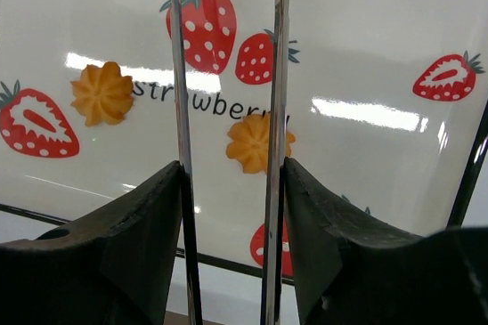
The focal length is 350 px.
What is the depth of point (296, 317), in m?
0.26
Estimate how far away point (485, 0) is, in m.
0.22
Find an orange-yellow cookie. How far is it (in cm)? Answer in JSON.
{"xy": [102, 92], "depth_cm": 23.4}
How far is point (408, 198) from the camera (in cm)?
23.8
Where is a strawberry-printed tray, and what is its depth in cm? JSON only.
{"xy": [409, 3], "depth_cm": 22.4}
